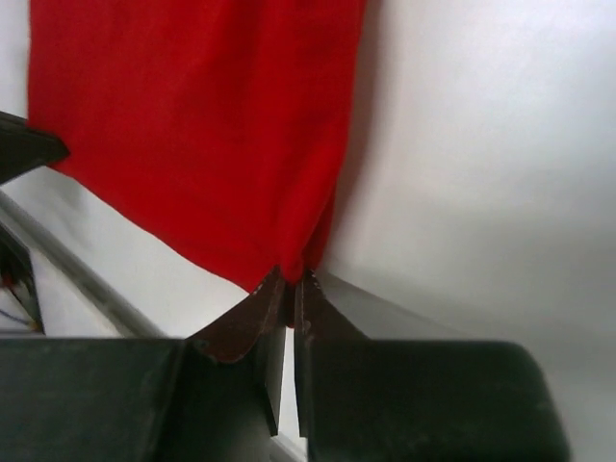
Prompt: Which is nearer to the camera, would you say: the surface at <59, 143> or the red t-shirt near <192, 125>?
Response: red t-shirt near <192, 125>

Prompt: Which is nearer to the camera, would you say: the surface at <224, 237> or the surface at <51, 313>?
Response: surface at <224, 237>

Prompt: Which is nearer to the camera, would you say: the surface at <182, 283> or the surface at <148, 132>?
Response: surface at <148, 132>

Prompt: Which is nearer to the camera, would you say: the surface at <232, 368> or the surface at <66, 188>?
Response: surface at <232, 368>

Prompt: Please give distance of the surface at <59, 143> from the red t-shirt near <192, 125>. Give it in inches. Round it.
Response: 6

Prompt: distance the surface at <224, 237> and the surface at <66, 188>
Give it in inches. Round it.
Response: 8

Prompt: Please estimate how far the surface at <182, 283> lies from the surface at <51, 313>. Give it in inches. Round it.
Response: 11

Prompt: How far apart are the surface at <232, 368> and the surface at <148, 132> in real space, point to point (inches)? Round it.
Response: 7

